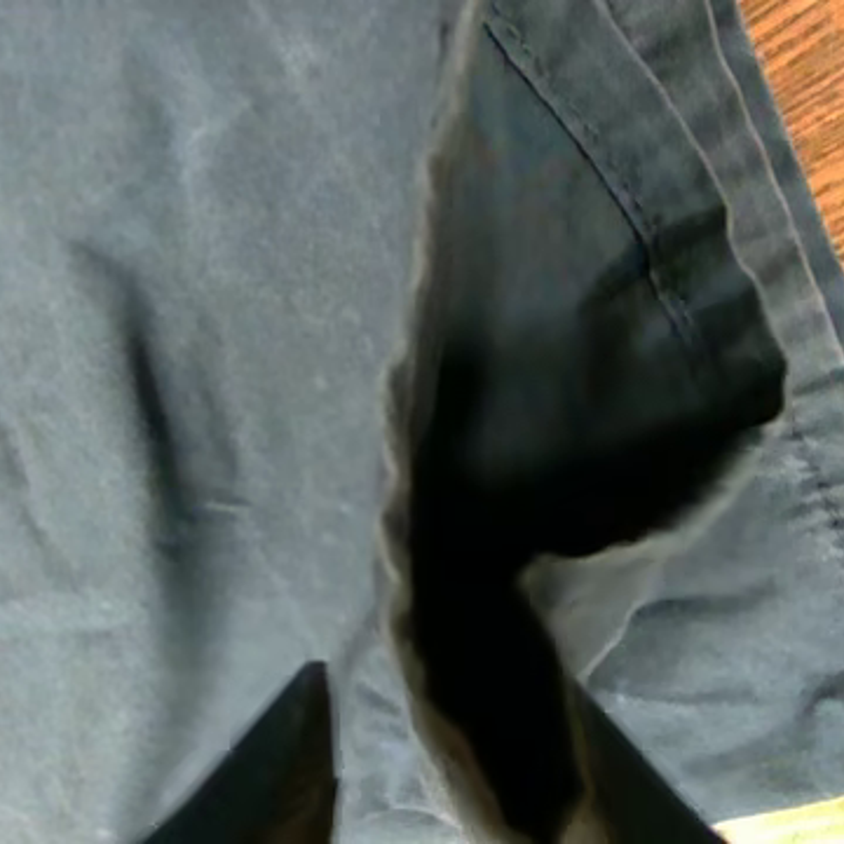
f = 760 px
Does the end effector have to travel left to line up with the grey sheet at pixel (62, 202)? Yep
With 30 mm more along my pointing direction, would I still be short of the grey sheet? Yep
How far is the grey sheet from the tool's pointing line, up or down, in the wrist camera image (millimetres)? Up 51 mm
